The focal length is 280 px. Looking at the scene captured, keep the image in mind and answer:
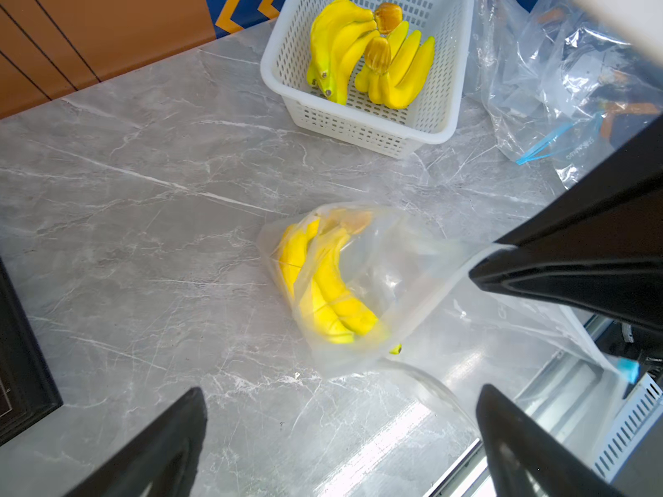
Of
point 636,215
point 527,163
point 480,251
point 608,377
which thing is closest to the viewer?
point 636,215

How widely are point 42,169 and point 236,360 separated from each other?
14.36 inches

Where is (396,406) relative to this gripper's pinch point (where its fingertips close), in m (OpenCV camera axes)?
(0.080, 0.143, 0.266)

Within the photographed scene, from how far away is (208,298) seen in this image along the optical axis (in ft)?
1.230

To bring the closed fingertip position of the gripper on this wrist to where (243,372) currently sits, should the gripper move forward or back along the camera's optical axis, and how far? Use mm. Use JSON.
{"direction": "forward", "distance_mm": 260}

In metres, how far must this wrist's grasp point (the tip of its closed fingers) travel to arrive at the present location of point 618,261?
0.091

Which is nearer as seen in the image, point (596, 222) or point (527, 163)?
point (596, 222)

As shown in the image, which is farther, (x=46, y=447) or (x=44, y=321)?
(x=44, y=321)

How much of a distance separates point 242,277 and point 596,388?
533mm

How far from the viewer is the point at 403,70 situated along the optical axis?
455mm

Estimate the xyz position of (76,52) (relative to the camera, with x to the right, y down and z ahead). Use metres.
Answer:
(-0.371, -0.268, 0.418)

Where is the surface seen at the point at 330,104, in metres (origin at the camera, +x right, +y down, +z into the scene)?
(0.000, -0.168, 0.345)

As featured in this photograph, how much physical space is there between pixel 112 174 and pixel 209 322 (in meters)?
0.244

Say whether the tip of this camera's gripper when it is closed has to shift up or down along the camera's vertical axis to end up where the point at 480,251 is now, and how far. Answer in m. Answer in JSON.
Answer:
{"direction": "up", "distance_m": 0.048}

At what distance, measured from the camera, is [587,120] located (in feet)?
1.409

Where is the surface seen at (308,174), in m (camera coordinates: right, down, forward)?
(-0.035, -0.109, 0.437)

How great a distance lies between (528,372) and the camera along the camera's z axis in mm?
390

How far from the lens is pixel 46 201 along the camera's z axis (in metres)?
0.389

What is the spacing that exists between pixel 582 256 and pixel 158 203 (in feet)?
1.496

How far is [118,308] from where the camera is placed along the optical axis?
1.189ft

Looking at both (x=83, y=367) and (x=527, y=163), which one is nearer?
(x=83, y=367)

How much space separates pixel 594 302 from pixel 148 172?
49.3cm

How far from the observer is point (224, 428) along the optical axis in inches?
13.34

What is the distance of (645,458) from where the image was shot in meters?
0.373

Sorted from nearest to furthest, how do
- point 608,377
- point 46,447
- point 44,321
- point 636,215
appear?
point 636,215
point 46,447
point 44,321
point 608,377

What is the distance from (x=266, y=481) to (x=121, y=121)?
0.502 metres

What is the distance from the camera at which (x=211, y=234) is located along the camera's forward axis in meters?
0.398
